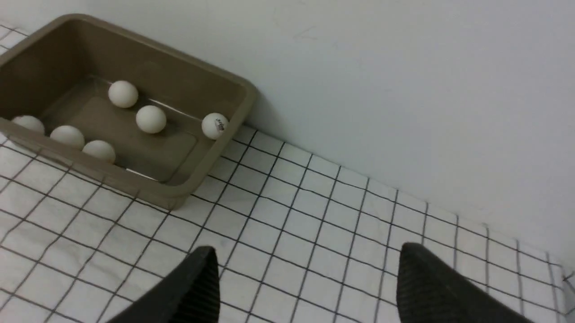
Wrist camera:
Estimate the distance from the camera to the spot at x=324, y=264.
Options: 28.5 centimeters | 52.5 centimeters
52.5 centimeters
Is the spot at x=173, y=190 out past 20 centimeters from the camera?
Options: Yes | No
Yes
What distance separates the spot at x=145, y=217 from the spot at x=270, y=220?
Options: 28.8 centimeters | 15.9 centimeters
15.9 centimeters
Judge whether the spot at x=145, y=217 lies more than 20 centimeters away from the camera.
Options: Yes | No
Yes
